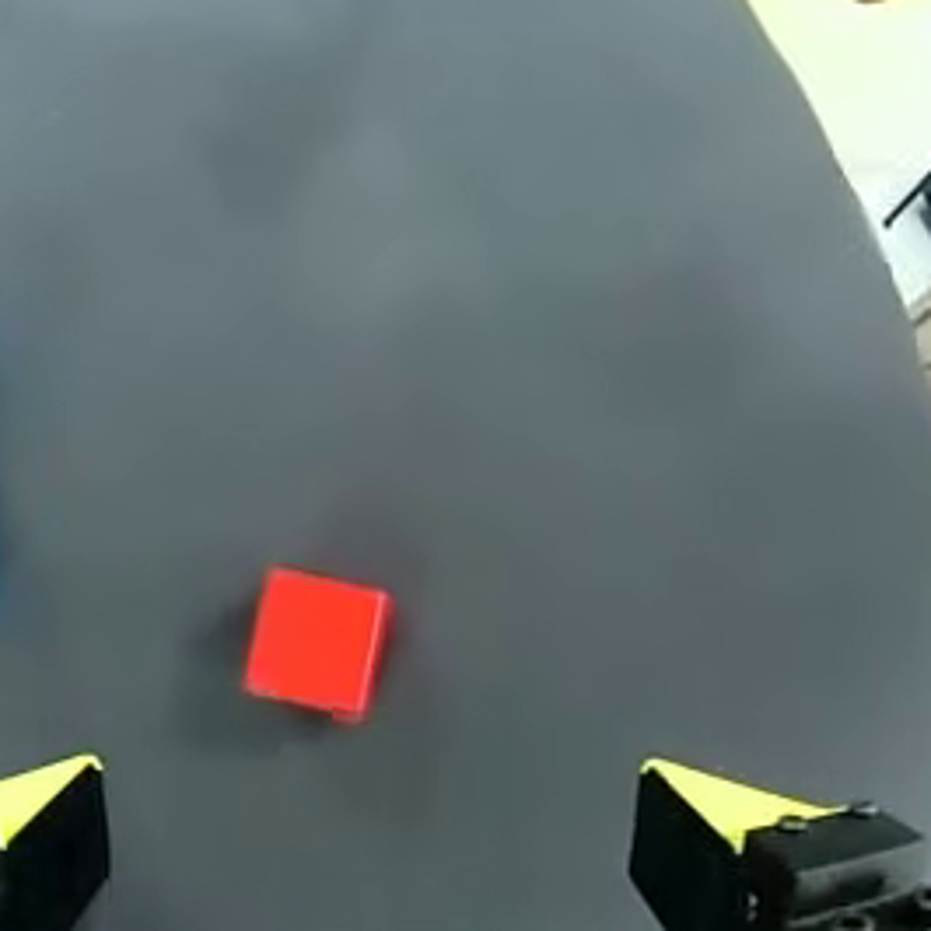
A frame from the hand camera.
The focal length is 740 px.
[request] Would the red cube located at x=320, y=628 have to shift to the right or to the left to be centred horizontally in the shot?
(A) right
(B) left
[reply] A
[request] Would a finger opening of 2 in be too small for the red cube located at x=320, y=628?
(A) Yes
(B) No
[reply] B
